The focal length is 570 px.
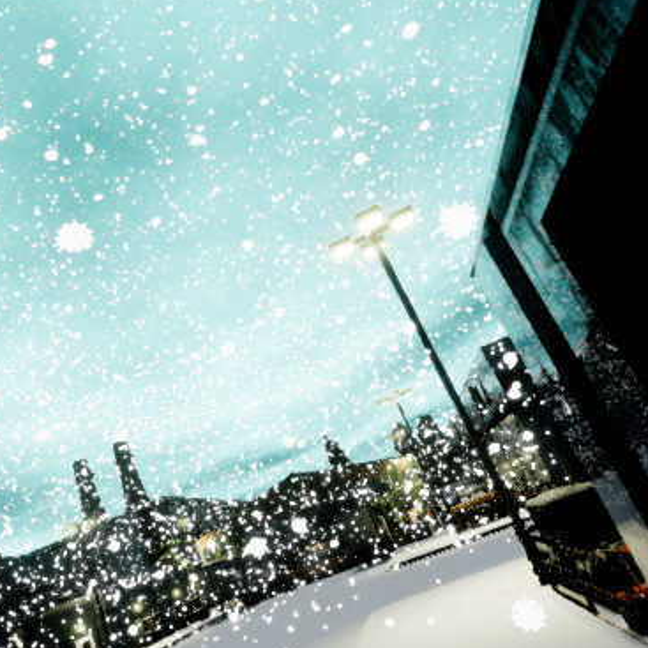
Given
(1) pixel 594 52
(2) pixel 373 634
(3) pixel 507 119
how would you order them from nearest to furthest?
(1) pixel 594 52, (3) pixel 507 119, (2) pixel 373 634

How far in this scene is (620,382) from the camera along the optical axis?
217 inches

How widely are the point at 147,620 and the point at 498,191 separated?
145 feet

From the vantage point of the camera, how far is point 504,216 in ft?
21.0

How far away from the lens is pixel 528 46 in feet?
13.5

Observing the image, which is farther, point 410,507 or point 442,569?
point 410,507

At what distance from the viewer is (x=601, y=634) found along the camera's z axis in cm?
825

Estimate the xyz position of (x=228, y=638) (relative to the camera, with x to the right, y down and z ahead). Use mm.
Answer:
(-4951, 16388, 27236)

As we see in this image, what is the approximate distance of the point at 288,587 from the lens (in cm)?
5441

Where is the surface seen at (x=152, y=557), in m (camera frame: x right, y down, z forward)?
(-18.11, 24.75, 55.12)

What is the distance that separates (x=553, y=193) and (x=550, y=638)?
23.4 ft

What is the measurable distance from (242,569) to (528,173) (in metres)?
46.2

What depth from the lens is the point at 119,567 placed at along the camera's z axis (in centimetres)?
7196

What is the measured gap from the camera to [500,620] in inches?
431

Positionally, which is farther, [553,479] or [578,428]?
[553,479]

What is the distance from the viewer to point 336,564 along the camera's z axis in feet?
179

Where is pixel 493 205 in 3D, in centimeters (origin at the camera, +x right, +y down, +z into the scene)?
(158, -110, 606)

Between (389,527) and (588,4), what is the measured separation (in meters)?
55.6

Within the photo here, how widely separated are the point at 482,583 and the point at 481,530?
64.1 feet

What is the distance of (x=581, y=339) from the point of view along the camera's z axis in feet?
19.5

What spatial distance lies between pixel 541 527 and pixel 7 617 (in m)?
39.9

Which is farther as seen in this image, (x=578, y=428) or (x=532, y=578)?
(x=532, y=578)

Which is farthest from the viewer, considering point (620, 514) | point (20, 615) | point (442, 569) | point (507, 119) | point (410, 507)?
point (410, 507)
